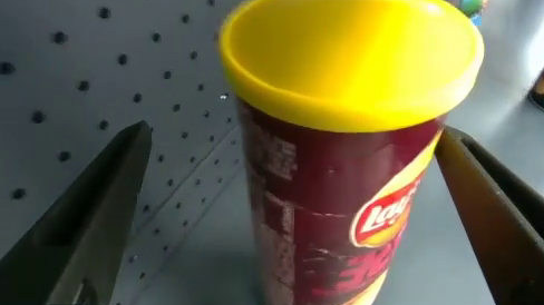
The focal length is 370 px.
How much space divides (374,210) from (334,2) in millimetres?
63

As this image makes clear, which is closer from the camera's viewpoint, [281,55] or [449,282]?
[281,55]

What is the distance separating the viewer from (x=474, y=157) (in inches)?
4.11

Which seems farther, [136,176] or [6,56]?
[6,56]

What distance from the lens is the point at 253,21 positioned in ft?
0.338

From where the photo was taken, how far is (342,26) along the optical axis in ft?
0.331

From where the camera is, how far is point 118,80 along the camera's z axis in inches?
7.88

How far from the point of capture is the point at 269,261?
14.5 cm

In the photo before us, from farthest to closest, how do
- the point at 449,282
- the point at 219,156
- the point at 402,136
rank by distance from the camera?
the point at 219,156 → the point at 449,282 → the point at 402,136

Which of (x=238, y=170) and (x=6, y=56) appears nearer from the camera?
(x=6, y=56)

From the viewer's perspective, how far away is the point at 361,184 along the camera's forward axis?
0.098 m

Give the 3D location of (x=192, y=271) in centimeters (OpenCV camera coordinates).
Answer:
(-6.1, 9.1, 27.7)

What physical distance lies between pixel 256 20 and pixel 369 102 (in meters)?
0.043

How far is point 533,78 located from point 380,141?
1.486 ft

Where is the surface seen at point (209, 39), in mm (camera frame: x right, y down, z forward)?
(-44, -80, 256)

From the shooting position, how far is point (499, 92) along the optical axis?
0.415 meters

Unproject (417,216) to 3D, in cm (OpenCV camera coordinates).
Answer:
(12.1, 5.4, 30.3)

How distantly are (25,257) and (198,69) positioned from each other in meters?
0.201

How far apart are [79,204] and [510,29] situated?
24.32 inches

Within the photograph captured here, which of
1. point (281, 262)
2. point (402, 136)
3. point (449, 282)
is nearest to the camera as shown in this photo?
point (402, 136)

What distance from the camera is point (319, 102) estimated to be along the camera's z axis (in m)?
0.081

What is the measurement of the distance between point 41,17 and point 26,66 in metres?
0.023

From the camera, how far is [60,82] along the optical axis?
6.80 inches
